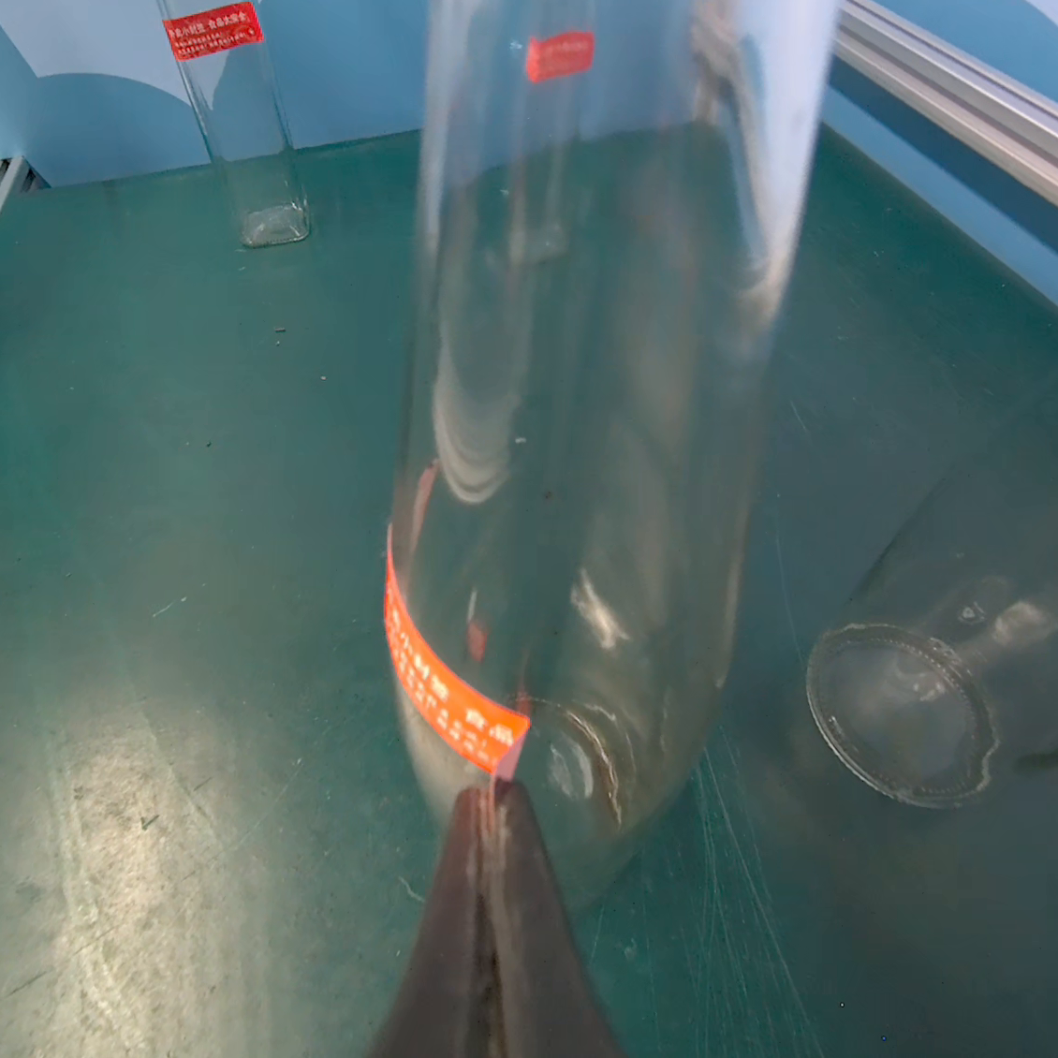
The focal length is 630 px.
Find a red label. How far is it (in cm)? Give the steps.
Pixel: (218, 29)
Edge pixels: (169, 42), (258, 20)
Size in the image = sqrt((258 - 169)^2 + (42 - 20)^2) = 92 px
Actual size ≈ 5.6 cm
Distance from the camera = focal length * actual size / size in the image = 630 * 5.6 / 92 = 38.3 cm
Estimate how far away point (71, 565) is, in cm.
32.3
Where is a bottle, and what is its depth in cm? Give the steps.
Pixel: (230, 126)
Edge pixels: (191, 102), (272, 76)
Size in the image = sqrt((272 - 191)^2 + (102 - 76)^2) = 85 px
Actual size ≈ 5.6 cm
Distance from the camera = focal length * actual size / size in the image = 630 * 5.6 / 85 = 41.5 cm
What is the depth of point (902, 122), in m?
0.50
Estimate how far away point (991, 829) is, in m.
0.24
